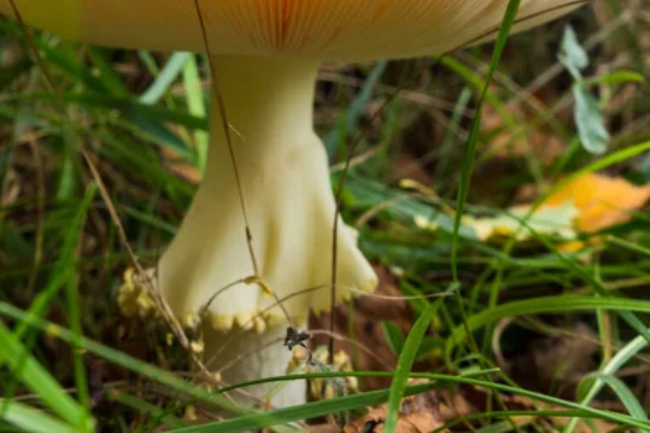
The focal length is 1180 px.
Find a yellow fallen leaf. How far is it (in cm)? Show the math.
Location: (568, 209)
Edges: (475, 230), (649, 192)
Span in pixels = √((649 − 475)² + (230 − 192)²) = 178 px
Physical span ≈ 4.9 cm
Distance from the camera = focal length × physical span / span in pixels = 1180 × 4.9 / 178 = 32.5 cm
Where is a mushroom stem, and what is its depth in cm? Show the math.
Location: (262, 208)
Edges: (251, 378), (274, 59)
Span in pixels = √((274 − 251)² + (378 − 59)²) = 320 px
Physical span ≈ 6.8 cm
Distance from the camera = focal length × physical span / span in pixels = 1180 × 6.8 / 320 = 25.1 cm
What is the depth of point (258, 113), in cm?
25.2
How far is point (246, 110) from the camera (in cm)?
25.2
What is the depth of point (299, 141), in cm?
25.5
